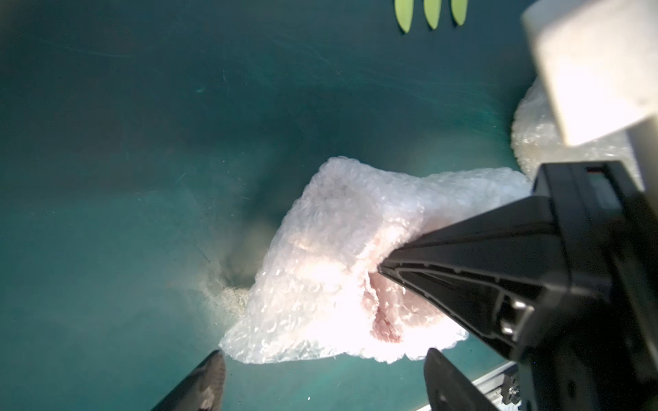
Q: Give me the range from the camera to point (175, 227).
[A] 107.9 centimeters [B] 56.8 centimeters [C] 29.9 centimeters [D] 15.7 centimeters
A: D
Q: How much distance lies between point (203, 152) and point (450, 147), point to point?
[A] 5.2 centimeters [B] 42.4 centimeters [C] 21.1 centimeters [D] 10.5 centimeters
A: C
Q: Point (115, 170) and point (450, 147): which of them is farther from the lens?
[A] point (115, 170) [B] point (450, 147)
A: B
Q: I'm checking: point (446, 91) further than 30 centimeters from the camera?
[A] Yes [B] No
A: B
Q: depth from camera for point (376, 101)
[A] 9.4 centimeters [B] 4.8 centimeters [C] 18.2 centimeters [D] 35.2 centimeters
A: C
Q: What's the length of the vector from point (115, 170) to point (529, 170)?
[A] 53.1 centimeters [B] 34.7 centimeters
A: B
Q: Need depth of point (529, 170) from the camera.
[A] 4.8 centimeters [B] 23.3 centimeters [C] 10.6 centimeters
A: B
